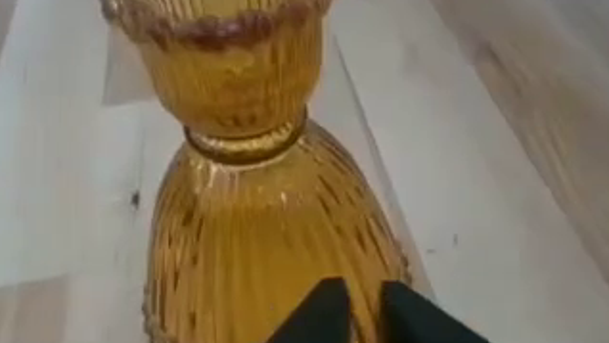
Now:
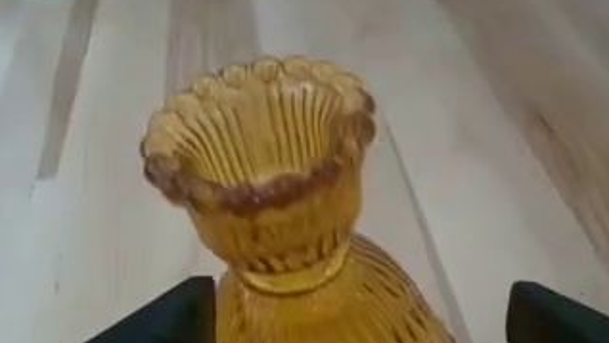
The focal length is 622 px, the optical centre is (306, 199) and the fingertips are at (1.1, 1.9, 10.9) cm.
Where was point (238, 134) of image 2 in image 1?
out of view
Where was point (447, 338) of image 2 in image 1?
[392, 240]
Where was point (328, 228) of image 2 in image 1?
[287, 89]
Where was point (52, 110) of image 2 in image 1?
out of view
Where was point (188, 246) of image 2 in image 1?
[132, 157]
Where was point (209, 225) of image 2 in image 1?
[167, 68]
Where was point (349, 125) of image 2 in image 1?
out of view
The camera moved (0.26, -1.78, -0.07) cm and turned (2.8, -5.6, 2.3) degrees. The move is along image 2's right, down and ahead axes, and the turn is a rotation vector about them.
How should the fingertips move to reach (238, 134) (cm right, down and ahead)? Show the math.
Same point in image 1: out of view, so can't triangulate
Estimated depth ≈ 11.6 cm
Right of the camera = (x − centre x) × depth / focal length = (238 − 306) × 11.6 / 622 = -1.3 cm
Down from the camera = (y − centre y) × depth / focal length = (134 − 199) × 11.6 / 622 = -1.2 cm
Offset = (right, down, depth) − fingertips = (-1.3, -1.2, 11.6) − (1.1, 1.9, 10.9) = (-2.4, -3.1, 0.7) cm
Between the fingers? no
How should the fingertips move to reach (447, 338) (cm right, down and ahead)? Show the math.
Same point in image 1: (392, 240)
Lens distortion: small
Corrected for the turn = (392, 240) rotated by (-2.8, 5.6, -2.3) degrees = (458, 267)
Shift in y = 267 − 338 = -71 px
Pixels from centre = 267 − 199 = 68 px
Depth = (focal length × move down − pixels from centre × move ahead) / shift = (622 × (-1.78) − 68 × (-0.07)) / (-71) = (-1107.16 − (-4.76)) / (-71) = -1102.4 / (-71) = 15.5 cm
Right of the camera = (x − centre x) × depth / focal length = (447 − 306) × 15.5 / 622 = 3.5 cm
Down from the camera = (y − centre y) × depth / focal length = (338 − 199) × 15.5 / 622 = 3.5 cm
Offset = (right, down, depth) − fingertips = (3.5, 3.5, 15.5) − (1.1, 1.9, 10.9) = (2.4, 1.6, 4.6) cm
Between the fingers? no
